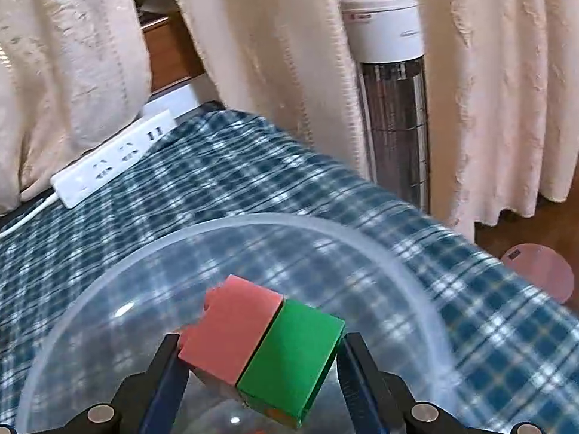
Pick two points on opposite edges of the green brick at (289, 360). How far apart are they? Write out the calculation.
Real size: about 2.0 cm
Endpoints: (259, 345), (324, 378)
Apparent size = sqrt((324 - 259)^2 + (378 - 345)^2) = 73 px
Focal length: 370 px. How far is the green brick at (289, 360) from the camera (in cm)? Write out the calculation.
Distance = focal length * real size / apparent size = 370 * 2.0 / 73 = 10.1 cm
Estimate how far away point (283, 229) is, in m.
0.233
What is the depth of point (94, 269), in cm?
30.2
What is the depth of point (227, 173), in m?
0.360
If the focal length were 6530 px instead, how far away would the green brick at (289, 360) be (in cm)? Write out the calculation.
Distance = focal length * real size / apparent size = 6530 * 2.0 / 73 = 178.9 cm
